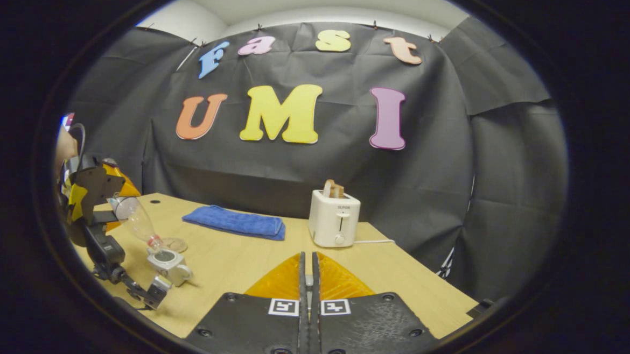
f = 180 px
Q: Next: the table at (394, 281) or the blue cloth at (233, 222), which is closer to the camera?
A: The table
Q: depth from camera for the white toaster at (335, 219)
A: 463 millimeters
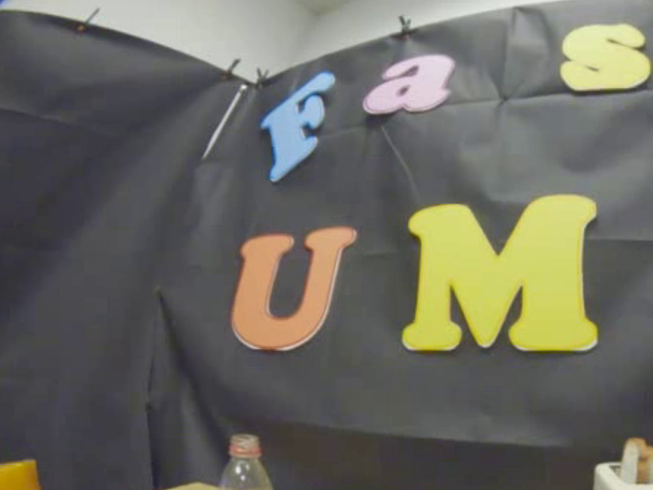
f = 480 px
Q: Next: the point at (530, 339) or the point at (470, 60), which is closer to the camera?
A: The point at (530, 339)
Q: depth from camera for the point at (529, 84)
A: 983 millimeters
